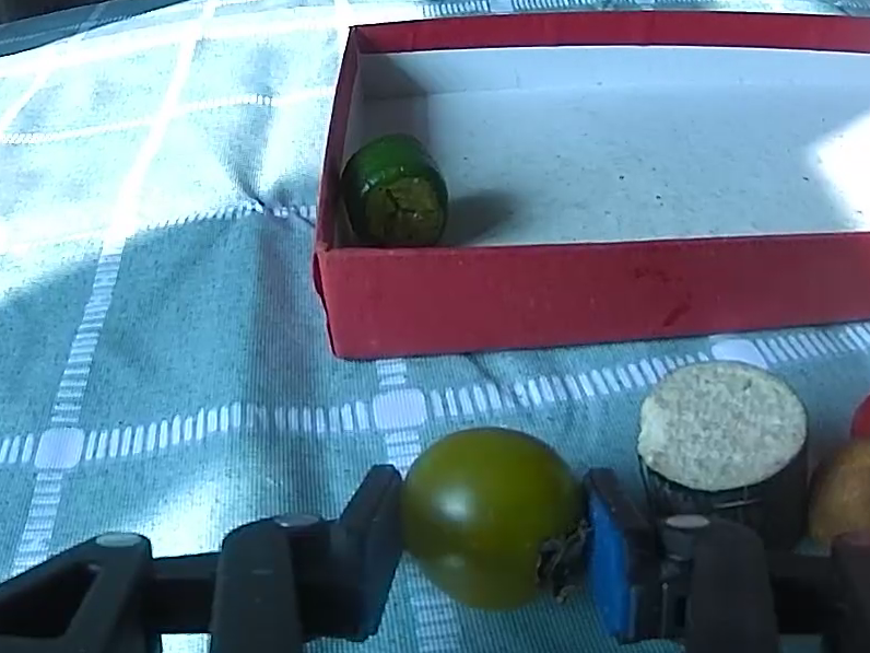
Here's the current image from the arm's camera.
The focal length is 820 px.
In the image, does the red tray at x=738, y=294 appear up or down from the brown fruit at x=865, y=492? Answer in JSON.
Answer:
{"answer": "up"}
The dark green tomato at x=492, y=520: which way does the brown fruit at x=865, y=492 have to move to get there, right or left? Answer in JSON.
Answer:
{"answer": "left"}
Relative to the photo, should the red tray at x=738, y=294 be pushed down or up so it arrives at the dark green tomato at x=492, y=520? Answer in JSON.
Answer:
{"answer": "down"}
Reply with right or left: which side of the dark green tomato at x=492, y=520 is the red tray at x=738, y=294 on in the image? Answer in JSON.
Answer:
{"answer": "right"}
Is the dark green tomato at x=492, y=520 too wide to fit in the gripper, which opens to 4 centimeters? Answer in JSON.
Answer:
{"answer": false}
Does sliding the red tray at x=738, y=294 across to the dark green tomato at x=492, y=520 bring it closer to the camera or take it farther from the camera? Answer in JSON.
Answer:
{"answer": "closer"}
